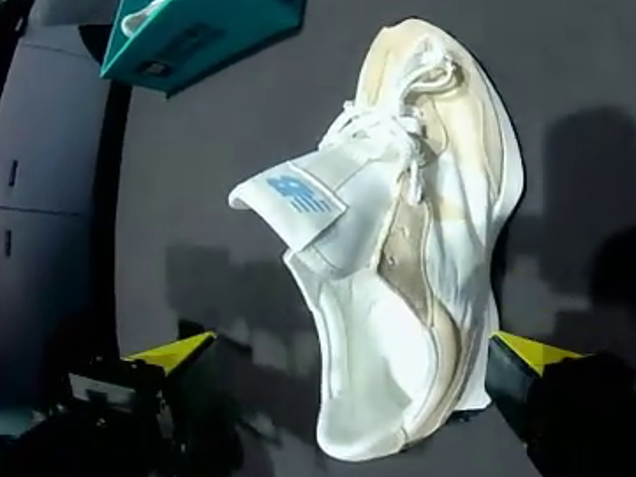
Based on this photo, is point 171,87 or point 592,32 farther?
point 171,87

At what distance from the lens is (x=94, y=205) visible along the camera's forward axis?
2.157m

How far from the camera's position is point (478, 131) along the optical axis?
0.635ft

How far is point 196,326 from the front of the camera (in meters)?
0.521

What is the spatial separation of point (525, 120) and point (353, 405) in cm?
21.2

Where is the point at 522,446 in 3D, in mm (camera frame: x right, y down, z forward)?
(142, 156, 211)

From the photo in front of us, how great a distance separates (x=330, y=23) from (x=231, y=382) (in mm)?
446

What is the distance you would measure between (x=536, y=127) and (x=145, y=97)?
77.5 cm

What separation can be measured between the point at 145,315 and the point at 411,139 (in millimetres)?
661

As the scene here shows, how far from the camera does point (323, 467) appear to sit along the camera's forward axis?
34.7 cm

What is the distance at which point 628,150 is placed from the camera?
0.167 m

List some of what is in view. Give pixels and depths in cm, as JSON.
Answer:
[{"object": "tongue", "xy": [295, 198], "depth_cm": 14.7}]

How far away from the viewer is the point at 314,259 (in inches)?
5.77

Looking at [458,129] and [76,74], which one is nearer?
[458,129]

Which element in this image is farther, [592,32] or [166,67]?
[166,67]

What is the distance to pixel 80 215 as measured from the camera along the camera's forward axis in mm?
2086

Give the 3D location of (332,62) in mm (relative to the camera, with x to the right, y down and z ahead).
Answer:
(11, -173, 340)

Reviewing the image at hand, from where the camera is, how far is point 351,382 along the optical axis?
19.9 cm
